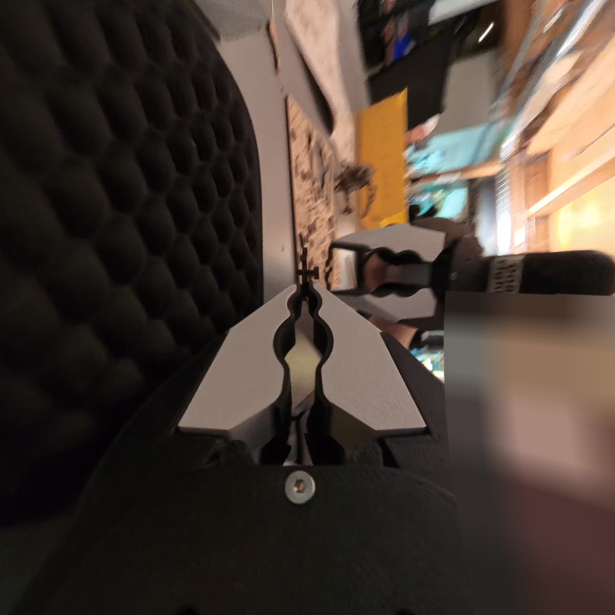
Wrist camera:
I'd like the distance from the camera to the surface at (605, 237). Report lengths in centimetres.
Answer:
The surface at (605, 237) sits about 375.3 cm away.
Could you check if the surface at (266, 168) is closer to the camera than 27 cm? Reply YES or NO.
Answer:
YES
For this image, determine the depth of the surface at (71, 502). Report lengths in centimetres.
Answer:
Estimated at 6.6 cm.
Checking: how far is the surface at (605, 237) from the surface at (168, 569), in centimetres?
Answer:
Best guess: 581.8 cm.
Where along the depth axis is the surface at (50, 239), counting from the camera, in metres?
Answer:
The surface at (50, 239) sits about 0.062 m away.
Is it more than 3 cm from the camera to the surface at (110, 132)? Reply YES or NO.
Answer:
YES
